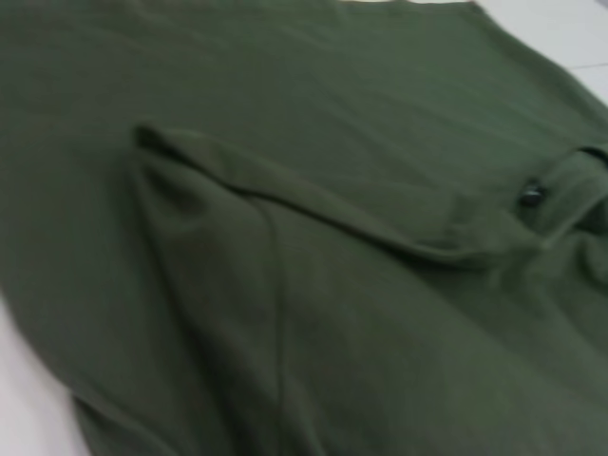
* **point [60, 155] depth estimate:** 29.0 centimetres.
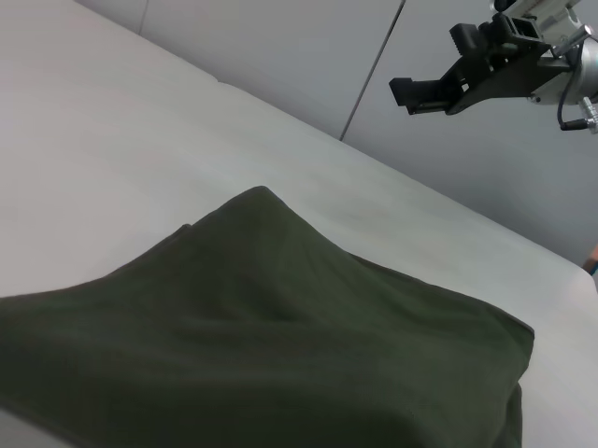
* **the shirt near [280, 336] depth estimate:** 33.4 centimetres.
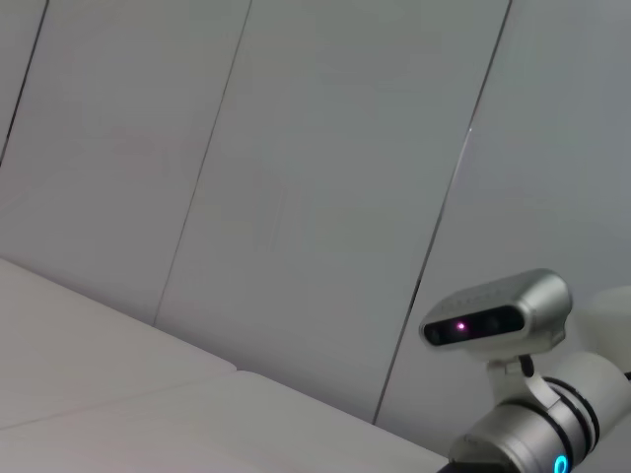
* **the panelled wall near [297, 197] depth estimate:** 91.1 centimetres.
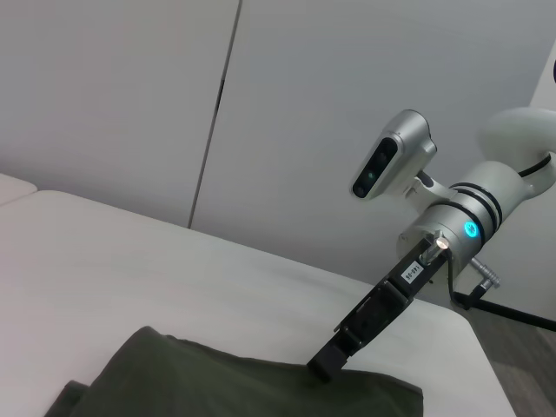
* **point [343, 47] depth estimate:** 68.0 centimetres.
